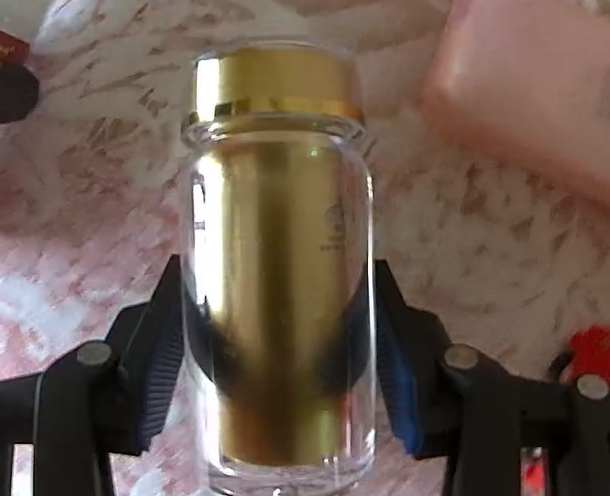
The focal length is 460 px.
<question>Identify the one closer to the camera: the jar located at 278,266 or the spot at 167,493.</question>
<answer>the jar located at 278,266</answer>
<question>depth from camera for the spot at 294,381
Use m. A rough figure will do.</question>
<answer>about 0.09m</answer>
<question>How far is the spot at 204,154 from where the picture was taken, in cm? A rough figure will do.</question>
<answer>about 9cm</answer>
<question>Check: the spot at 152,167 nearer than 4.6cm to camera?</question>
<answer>nope</answer>
